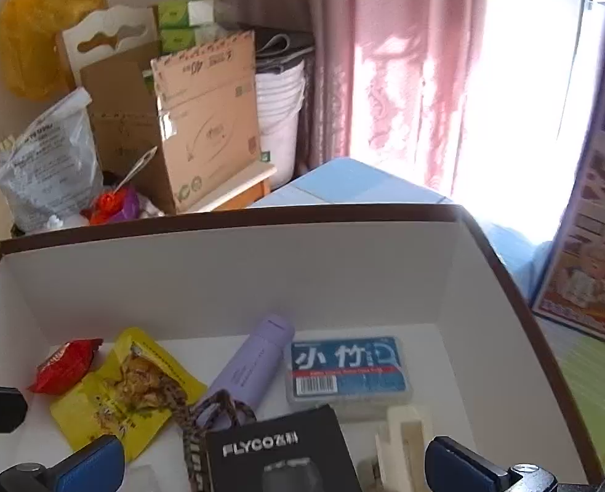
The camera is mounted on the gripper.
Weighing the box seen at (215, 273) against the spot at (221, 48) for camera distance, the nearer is the box seen at (215, 273).
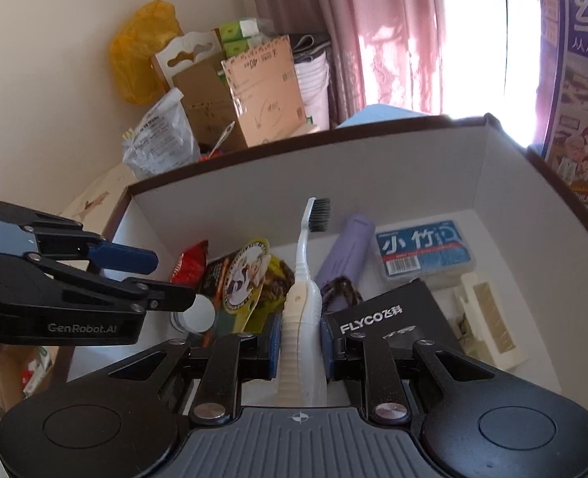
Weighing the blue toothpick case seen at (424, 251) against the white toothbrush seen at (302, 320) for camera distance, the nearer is the white toothbrush.
